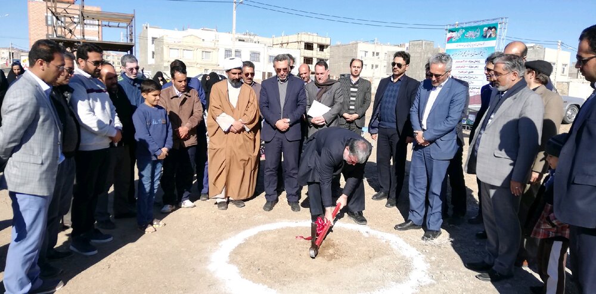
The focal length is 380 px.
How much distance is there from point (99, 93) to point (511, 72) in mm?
3891

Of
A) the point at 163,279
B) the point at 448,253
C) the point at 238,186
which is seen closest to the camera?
the point at 163,279

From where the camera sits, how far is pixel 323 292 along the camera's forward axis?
10.8 feet

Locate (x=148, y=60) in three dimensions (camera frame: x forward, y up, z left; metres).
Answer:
(53.47, 12.07, 20.86)

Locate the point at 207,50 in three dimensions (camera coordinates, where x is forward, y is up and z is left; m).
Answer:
(51.88, 13.01, 12.32)

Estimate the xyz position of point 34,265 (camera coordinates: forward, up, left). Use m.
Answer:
(3.08, -0.95, 2.12)

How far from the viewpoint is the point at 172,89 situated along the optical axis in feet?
17.2

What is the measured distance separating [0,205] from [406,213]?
18.4 feet

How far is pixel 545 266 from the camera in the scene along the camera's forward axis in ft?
10.2

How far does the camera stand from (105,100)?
3.88 metres

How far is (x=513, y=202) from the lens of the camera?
338 cm

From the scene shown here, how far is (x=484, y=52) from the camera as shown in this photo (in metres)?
11.0

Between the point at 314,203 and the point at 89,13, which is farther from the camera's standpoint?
the point at 89,13

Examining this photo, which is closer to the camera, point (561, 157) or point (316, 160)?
point (561, 157)

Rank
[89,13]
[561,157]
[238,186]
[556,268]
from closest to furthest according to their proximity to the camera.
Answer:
1. [561,157]
2. [556,268]
3. [238,186]
4. [89,13]

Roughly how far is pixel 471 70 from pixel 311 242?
934 centimetres

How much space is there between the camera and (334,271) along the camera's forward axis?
3.66 m

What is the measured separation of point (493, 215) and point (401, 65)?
2621 mm

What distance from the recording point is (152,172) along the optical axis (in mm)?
4520

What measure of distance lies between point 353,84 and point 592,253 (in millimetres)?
4184

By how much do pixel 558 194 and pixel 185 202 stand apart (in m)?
4.45

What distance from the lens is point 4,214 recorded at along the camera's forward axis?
4.86 metres

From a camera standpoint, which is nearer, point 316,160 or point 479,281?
point 479,281
